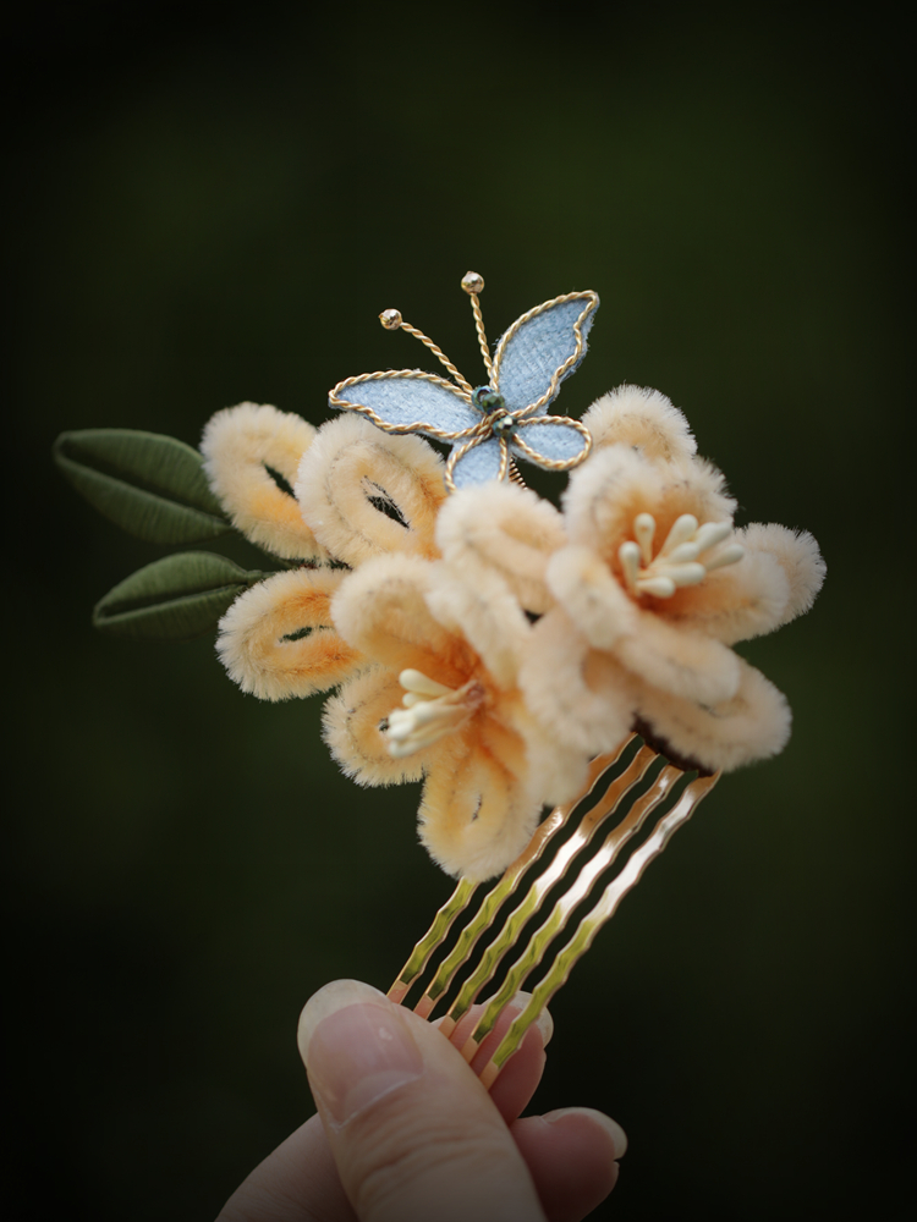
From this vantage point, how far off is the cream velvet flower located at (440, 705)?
approximately 3.6 inches
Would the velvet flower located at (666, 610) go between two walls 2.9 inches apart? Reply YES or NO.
YES
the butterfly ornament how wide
approximately 1.1 inches
